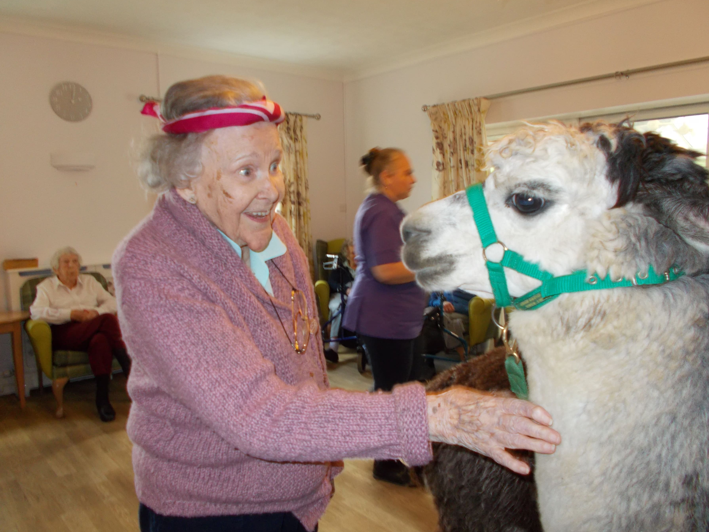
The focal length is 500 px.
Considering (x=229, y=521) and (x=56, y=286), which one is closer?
(x=229, y=521)

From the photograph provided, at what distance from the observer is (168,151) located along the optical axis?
1079 mm

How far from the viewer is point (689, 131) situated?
434 cm

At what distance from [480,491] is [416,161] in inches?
213

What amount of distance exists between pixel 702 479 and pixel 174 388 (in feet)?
2.87

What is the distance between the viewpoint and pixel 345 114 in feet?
23.7

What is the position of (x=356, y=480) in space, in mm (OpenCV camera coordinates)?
(10, 1327, 3078)

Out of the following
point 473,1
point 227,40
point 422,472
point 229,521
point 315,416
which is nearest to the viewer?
point 315,416

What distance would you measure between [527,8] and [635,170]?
14.7ft

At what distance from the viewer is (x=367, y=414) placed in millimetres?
783

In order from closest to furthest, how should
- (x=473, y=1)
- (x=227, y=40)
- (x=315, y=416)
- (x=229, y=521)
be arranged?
(x=315, y=416) → (x=229, y=521) → (x=473, y=1) → (x=227, y=40)

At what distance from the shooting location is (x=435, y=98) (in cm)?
595

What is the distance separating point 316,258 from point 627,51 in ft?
13.7

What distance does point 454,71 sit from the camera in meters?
5.71

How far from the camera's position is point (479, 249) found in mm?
972

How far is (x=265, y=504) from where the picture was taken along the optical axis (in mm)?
1055

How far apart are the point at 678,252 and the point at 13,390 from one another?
5.64 metres

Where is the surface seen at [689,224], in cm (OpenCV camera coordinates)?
(54, -7, 80)

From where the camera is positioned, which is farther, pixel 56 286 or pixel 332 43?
pixel 332 43

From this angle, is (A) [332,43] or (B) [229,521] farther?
(A) [332,43]

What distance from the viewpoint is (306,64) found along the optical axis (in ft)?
21.4

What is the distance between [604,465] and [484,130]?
16.4ft

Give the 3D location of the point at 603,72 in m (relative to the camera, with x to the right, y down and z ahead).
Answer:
(2.21, -1.72, 4.46)
